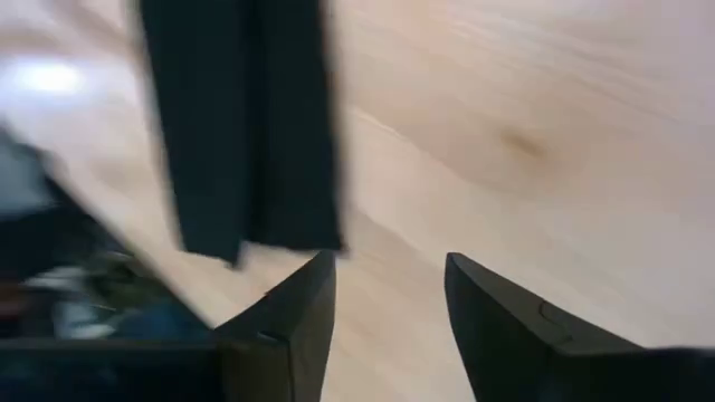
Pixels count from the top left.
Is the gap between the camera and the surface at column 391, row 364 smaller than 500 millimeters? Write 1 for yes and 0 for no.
1
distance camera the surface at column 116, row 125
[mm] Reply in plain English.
The surface at column 116, row 125 lies at roughly 276 millimeters from the camera.
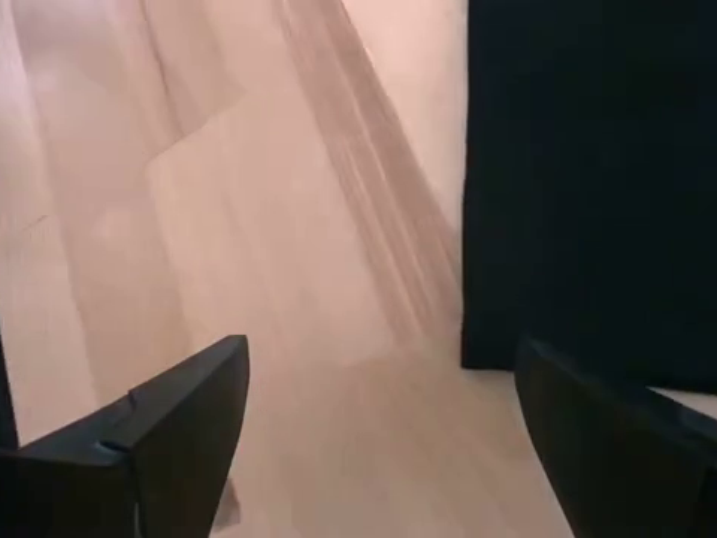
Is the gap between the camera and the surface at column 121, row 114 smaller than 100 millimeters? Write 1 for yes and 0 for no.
0
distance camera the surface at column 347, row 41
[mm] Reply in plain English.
The surface at column 347, row 41 lies at roughly 159 millimeters from the camera.
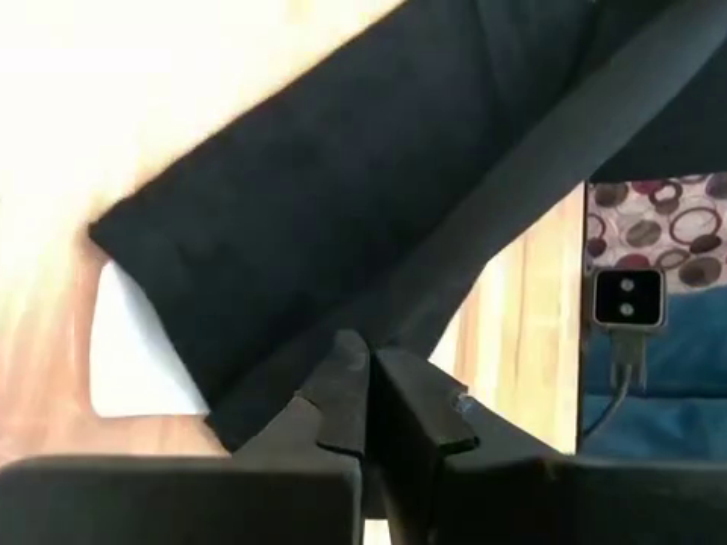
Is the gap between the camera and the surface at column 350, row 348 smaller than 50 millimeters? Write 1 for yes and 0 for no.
0
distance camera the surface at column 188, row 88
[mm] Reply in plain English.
The surface at column 188, row 88 lies at roughly 139 millimeters from the camera.
